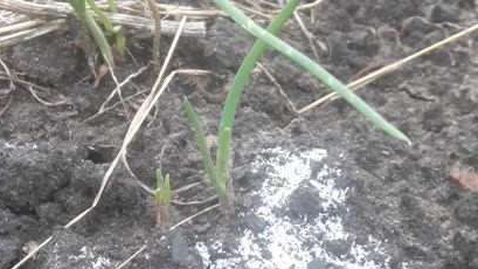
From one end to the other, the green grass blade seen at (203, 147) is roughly 2 inches.
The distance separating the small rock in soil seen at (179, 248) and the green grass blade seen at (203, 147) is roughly 2 inches.
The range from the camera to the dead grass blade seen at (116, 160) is 23 inches.
